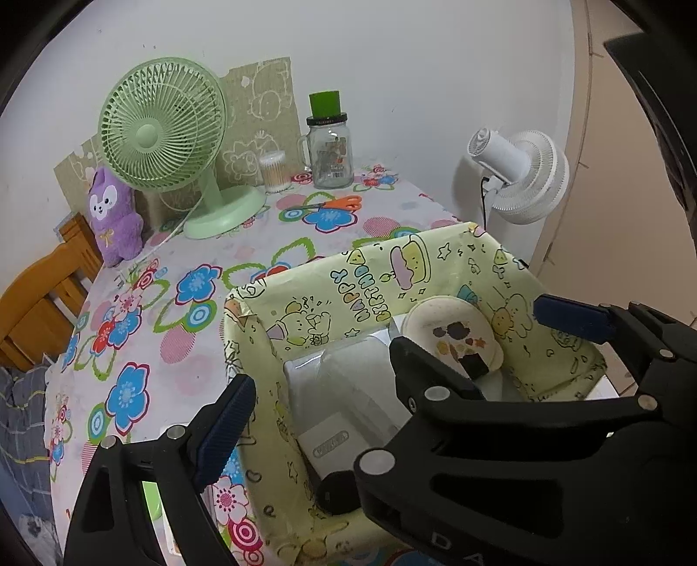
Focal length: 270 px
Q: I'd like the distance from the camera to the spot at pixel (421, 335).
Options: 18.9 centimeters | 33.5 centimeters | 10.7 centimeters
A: 18.9 centimeters
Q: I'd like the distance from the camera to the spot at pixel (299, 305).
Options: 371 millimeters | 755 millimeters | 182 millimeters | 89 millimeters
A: 182 millimeters
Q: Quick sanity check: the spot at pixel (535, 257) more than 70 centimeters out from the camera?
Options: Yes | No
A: Yes
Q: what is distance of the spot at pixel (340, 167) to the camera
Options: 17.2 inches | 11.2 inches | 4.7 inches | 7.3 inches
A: 17.2 inches
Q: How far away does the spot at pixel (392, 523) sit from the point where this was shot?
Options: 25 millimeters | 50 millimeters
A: 50 millimeters
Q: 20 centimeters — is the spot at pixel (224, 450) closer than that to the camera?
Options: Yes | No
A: Yes
